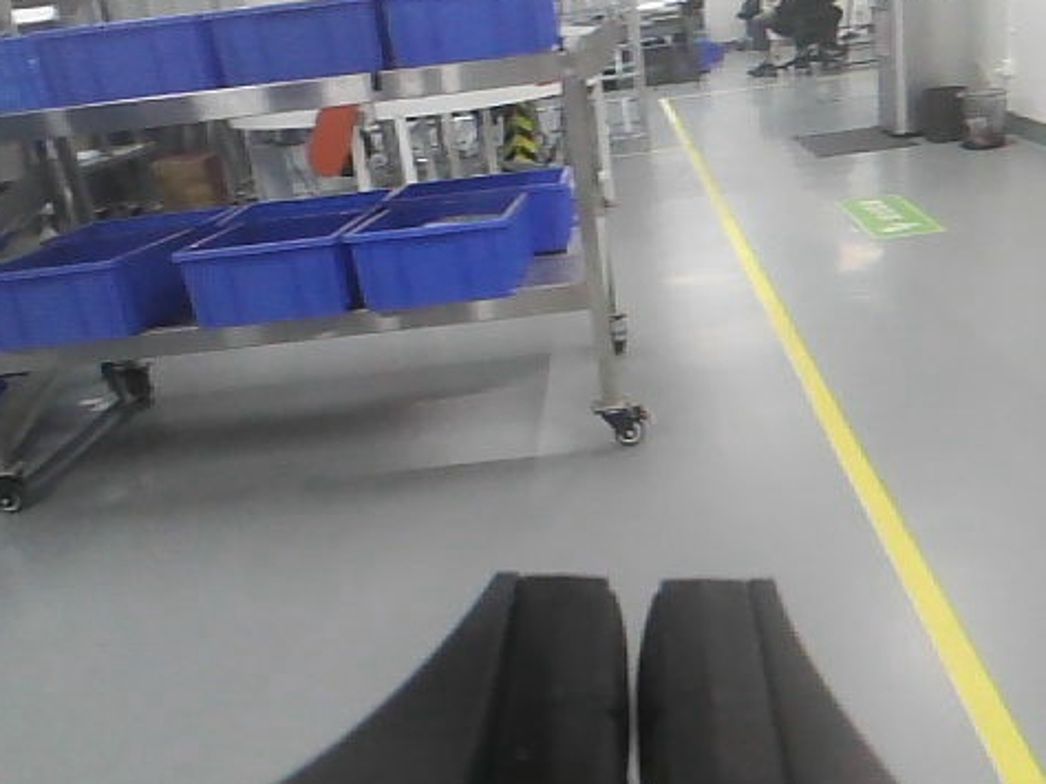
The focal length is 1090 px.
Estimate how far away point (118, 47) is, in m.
2.152
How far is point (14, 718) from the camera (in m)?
1.773
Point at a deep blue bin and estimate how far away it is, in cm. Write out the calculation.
Position in the image: (325, 36)
Endpoints: (217, 50), (379, 32)
Size in pixels = sqrt((379 - 217)^2 + (50 - 32)^2) = 163 px
True size ≈ 32.4 cm
Distance from the camera = focal length * true size / size in pixels = 1090 * 32.4 / 163 = 216.7 cm
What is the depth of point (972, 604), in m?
1.803
